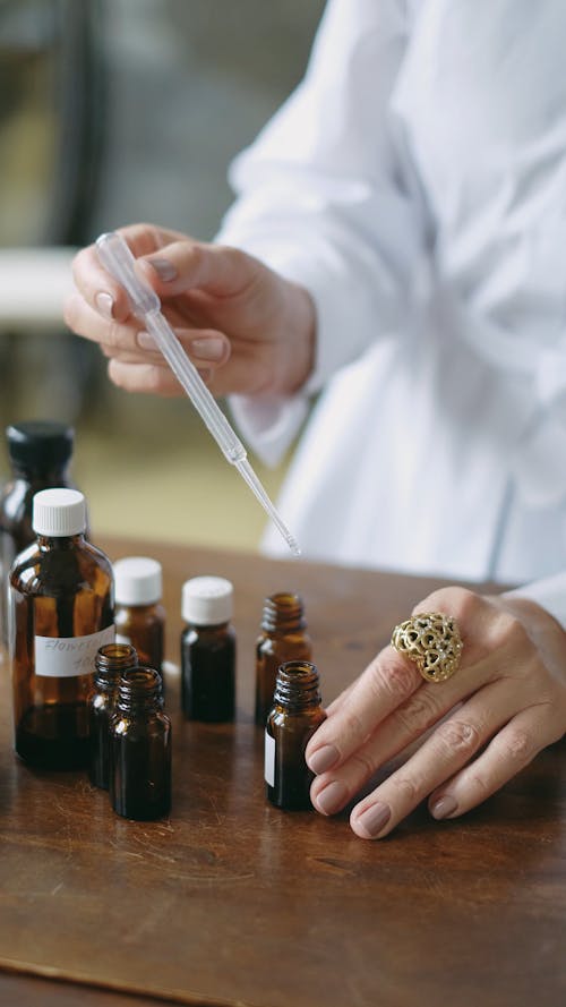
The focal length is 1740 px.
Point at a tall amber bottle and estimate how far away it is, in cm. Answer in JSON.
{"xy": [58, 632], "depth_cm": 68.2}
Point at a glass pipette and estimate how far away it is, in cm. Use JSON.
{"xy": [182, 367], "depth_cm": 73.3}
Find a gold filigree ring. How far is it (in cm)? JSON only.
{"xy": [430, 643], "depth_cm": 68.2}
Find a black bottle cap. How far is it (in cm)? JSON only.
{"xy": [40, 444], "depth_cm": 76.1}
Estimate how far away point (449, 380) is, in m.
0.959
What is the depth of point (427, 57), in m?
0.891
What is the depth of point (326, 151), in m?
0.953
